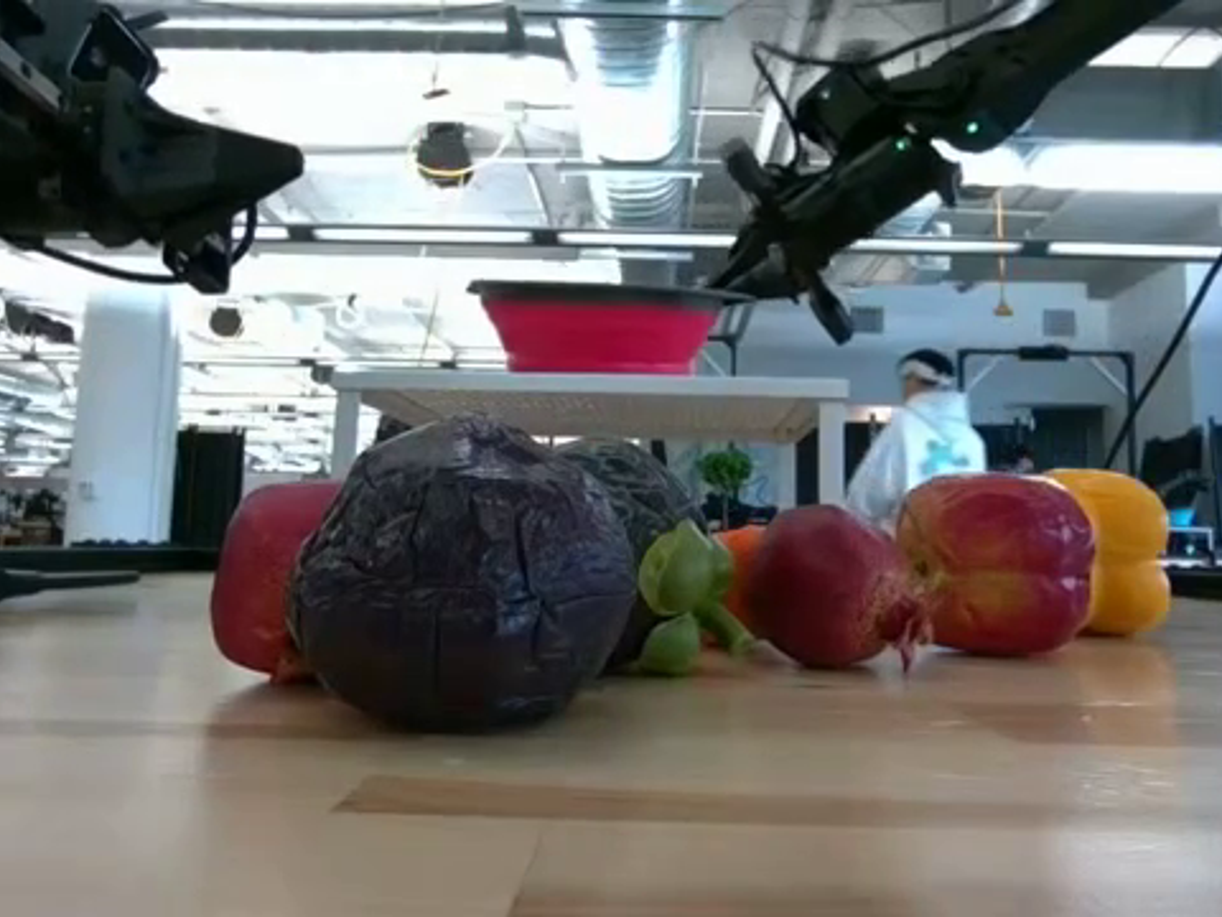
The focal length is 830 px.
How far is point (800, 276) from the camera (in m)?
0.684
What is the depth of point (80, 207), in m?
0.381
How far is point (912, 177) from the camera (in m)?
0.629
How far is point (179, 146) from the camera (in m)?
0.382
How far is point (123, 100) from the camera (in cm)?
36.6
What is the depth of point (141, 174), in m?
0.370
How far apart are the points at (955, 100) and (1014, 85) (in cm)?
3.8
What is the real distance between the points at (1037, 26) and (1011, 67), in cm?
3.2
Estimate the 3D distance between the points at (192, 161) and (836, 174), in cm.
45.1
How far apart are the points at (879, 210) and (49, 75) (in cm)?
52.2
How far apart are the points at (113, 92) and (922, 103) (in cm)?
50.4
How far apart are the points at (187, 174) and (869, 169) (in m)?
0.465
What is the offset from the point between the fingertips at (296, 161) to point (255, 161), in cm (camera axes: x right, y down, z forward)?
-1.5, 0.3, -0.9
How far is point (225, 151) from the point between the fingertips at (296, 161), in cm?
3.0
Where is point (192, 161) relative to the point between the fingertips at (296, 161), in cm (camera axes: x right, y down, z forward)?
-4.1, 0.6, -1.6
